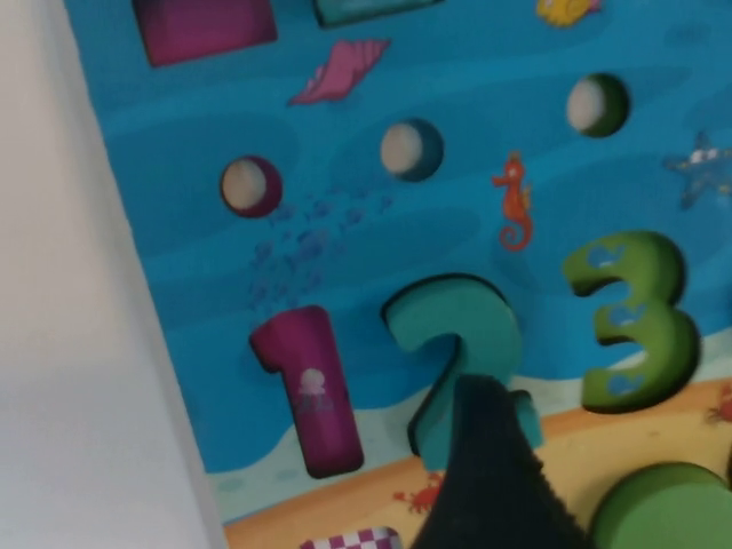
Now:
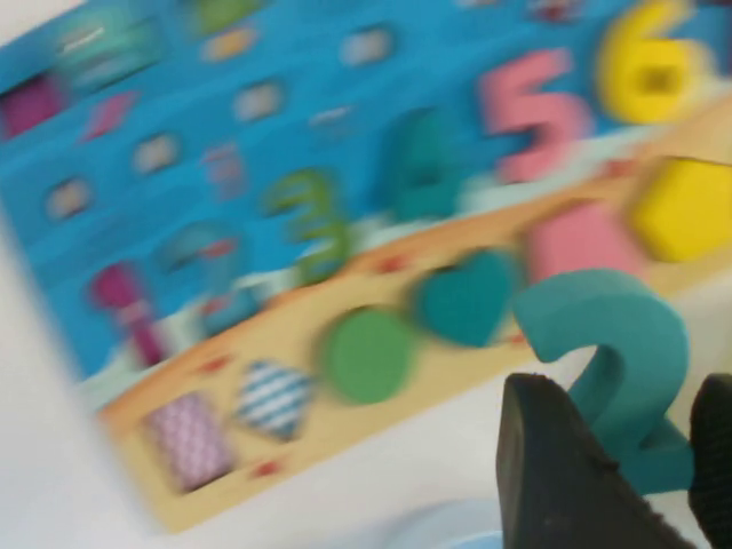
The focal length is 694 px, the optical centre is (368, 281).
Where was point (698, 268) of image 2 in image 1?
out of view
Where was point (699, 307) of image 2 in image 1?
out of view
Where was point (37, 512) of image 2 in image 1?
out of view
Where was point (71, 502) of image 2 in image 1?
out of view
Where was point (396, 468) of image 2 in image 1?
out of view
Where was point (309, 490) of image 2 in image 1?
out of view
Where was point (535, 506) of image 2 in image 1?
on the gripper
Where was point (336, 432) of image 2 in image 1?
out of view
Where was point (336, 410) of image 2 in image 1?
out of view
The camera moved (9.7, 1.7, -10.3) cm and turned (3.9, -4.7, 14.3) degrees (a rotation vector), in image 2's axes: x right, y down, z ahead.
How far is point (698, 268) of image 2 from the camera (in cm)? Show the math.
Match in image 1: out of view, so can't triangulate
Estimated depth ~ 24.3 cm
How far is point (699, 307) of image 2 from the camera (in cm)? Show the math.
Match in image 1: out of view, so can't triangulate
Estimated depth ~ 24.6 cm
